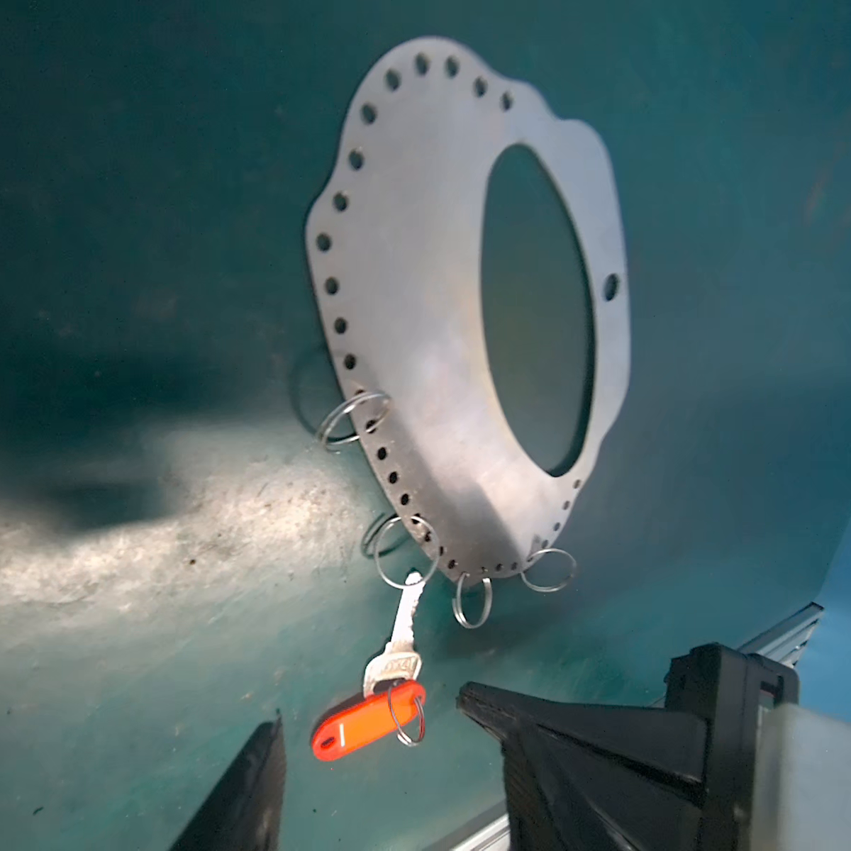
Q1. With respect to the gripper, is the orange plastic tag located on the left or on the right?
A1. It's left for the orange plastic tag.

Q2. I want to know the distance between the gripper fingertips and the silver key. Round it.
A2. approx 10 cm

Q3. Tool tip moves 9 cm along its heading. Still short of the orange plastic tag afterwards?
A3. No.

